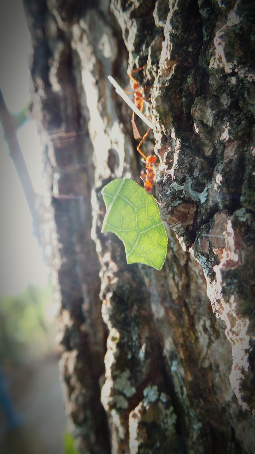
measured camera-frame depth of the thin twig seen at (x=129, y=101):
2.0 inches.
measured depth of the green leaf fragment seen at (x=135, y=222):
1.9 inches.
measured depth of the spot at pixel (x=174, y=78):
1.7 inches.
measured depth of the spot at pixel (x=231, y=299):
1.5 inches.
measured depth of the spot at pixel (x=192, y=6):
1.6 inches.
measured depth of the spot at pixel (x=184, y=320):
2.1 inches.
